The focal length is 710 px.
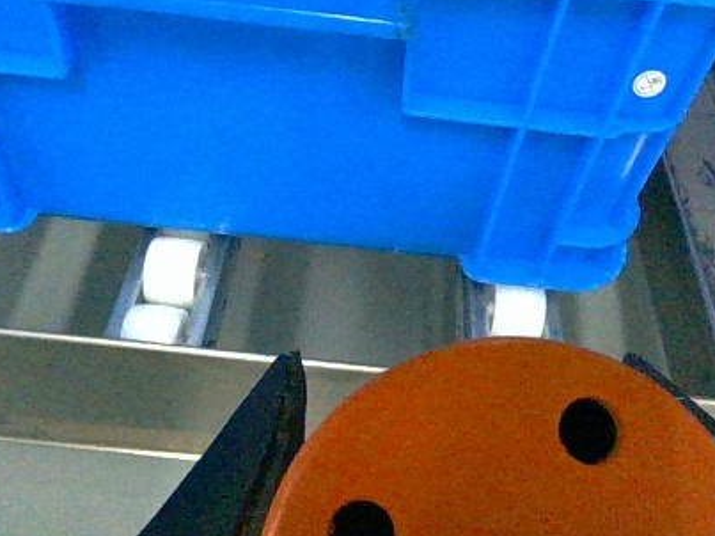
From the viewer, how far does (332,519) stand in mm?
63

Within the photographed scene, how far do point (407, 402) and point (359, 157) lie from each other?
17.8cm

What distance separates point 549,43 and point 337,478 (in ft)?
0.534

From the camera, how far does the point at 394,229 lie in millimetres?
270

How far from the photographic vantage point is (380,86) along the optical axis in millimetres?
211

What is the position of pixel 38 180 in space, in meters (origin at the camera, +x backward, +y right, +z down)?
(-0.264, -0.120, -0.033)

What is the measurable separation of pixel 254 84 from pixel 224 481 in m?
0.162

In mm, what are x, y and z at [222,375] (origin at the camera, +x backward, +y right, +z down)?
(-244, -46, 37)

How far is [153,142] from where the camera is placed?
241mm

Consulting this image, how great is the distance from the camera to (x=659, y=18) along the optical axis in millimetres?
186

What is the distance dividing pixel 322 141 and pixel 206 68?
4.3 cm

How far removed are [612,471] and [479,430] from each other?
0.012 meters

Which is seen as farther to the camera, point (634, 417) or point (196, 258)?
point (196, 258)

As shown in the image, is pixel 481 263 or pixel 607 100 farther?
pixel 481 263

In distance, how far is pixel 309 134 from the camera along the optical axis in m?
0.229

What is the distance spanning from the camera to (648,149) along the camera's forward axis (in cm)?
23.5

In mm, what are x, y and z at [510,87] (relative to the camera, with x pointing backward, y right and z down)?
(-211, 45, -54)

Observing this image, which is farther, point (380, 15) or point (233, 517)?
point (380, 15)

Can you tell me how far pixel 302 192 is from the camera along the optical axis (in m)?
0.255

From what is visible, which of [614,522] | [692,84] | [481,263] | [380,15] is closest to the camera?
[614,522]

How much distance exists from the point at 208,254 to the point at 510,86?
14.7 centimetres

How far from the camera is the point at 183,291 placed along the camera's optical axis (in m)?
0.285

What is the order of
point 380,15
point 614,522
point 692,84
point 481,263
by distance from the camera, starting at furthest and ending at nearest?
point 481,263
point 692,84
point 380,15
point 614,522
